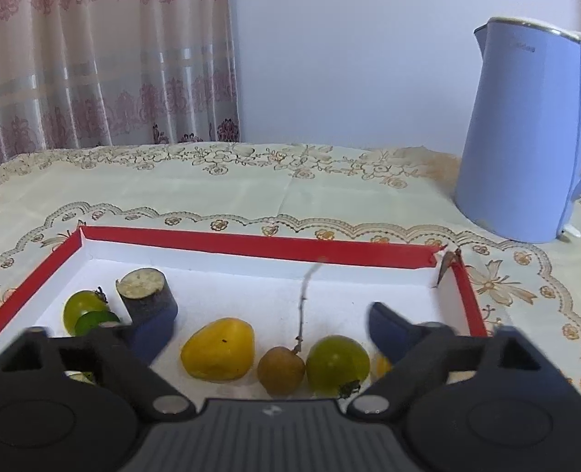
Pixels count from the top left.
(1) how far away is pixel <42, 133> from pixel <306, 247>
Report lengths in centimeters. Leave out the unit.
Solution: 88.7
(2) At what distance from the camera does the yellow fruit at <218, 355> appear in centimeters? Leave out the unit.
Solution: 18.0
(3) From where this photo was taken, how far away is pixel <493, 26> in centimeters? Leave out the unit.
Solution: 26.3
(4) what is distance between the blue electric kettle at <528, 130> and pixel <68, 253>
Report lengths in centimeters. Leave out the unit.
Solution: 45.2
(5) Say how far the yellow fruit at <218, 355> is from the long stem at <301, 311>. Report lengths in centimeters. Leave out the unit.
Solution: 7.5
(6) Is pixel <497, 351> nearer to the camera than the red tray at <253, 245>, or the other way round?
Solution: pixel <497, 351>
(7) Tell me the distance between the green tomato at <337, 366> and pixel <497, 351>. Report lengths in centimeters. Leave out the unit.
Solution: 10.8
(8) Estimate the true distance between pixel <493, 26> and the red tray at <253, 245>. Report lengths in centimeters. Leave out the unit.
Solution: 33.3
